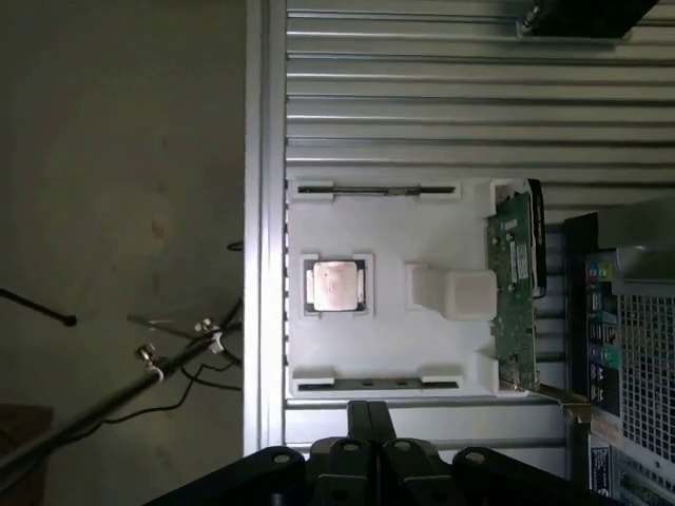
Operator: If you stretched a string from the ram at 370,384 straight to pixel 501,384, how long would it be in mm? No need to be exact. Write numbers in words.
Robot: One hundred seven millimetres.
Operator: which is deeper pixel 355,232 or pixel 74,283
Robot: Pixel 74,283.
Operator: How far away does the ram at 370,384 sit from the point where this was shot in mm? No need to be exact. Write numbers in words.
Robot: Three hundred fifty-five millimetres.
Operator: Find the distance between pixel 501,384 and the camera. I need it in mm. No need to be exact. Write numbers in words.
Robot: Three hundred thirty-eight millimetres.
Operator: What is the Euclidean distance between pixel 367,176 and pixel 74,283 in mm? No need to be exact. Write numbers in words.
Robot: One thousand one hundred sixty-two millimetres.
